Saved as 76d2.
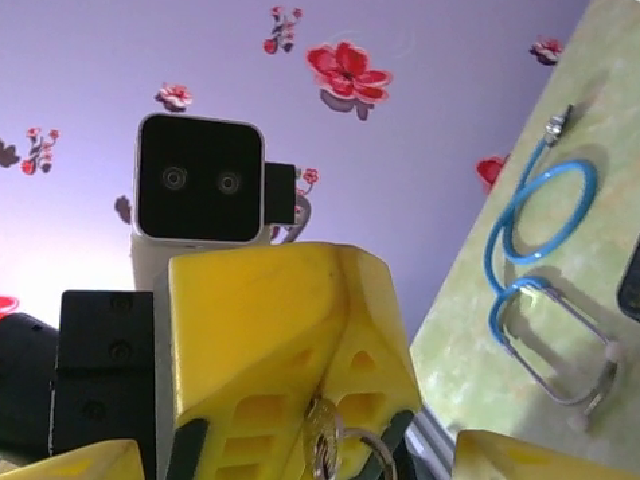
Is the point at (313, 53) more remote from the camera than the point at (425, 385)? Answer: yep
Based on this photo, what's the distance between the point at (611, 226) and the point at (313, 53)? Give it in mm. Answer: 438
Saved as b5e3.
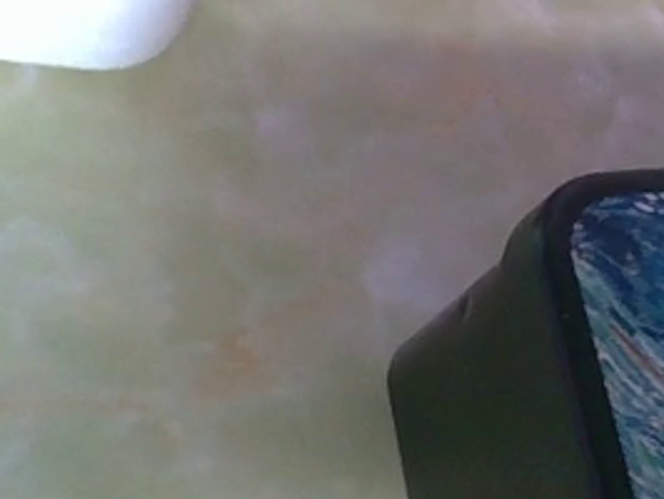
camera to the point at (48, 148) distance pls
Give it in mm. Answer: 218
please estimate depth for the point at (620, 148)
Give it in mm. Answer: 255
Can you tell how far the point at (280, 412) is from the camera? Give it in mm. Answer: 210
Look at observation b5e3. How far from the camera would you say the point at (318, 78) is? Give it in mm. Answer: 240
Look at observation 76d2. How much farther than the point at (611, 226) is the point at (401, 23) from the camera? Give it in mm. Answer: 286
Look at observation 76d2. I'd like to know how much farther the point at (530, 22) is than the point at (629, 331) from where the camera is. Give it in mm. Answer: 370
